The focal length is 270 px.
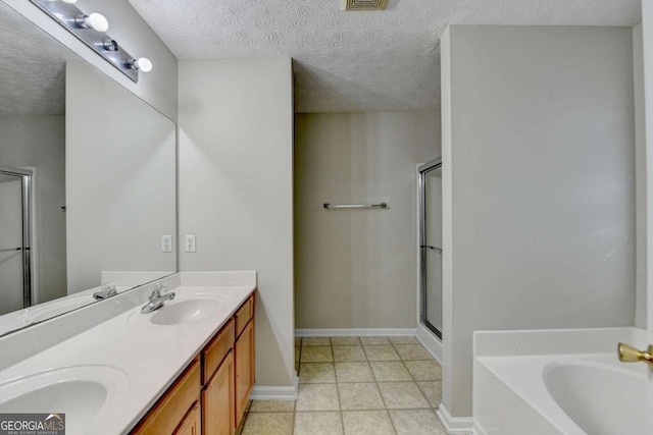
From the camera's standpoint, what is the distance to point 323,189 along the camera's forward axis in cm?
304

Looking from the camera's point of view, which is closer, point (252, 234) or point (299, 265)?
point (252, 234)

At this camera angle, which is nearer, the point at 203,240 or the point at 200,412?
the point at 200,412

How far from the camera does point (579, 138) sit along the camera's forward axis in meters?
1.64

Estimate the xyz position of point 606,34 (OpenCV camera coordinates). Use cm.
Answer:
(171, -112, 165)

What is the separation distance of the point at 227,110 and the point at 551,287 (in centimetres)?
245

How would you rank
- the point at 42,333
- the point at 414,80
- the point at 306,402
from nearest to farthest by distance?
the point at 42,333, the point at 306,402, the point at 414,80

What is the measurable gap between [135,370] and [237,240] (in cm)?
115

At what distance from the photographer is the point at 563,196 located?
164 centimetres

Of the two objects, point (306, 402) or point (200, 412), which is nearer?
point (200, 412)

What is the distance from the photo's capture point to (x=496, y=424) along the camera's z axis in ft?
4.76

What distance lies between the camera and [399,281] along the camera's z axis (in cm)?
303

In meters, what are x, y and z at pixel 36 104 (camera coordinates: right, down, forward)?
(-1.08, -0.42, 1.01)

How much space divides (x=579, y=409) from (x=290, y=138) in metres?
2.34

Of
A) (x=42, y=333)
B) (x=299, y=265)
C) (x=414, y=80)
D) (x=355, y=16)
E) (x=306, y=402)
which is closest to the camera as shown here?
(x=42, y=333)

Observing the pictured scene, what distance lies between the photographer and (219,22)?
164cm

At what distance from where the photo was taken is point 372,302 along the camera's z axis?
303 cm

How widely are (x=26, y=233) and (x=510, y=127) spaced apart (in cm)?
237

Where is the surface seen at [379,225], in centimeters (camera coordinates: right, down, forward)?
(59, 9, 303)

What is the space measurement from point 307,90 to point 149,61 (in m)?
1.30

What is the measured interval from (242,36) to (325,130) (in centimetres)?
140

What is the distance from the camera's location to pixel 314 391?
80.4 inches

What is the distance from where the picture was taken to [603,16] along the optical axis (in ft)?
5.20
